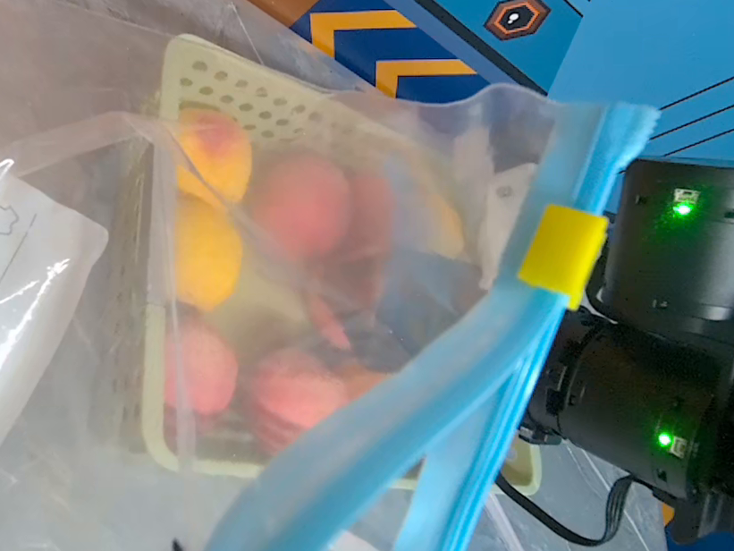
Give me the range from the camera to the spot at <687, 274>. 263 millimetres.
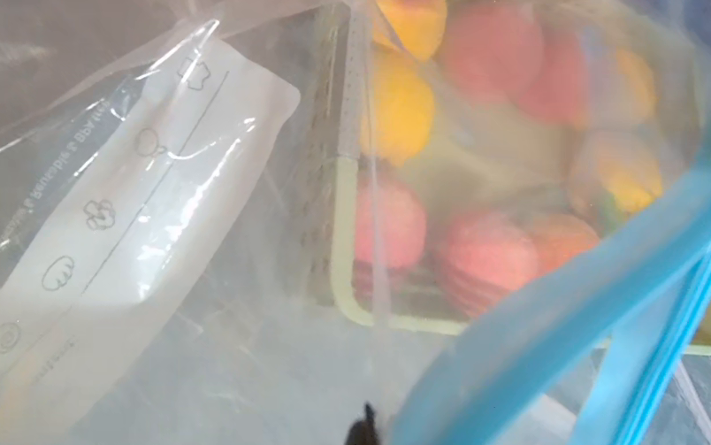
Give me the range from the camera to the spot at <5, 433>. 267 millimetres.
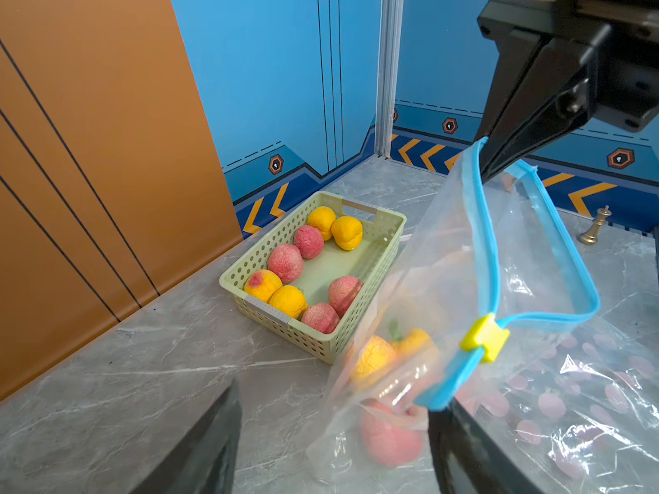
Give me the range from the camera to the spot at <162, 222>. 513 millimetres.
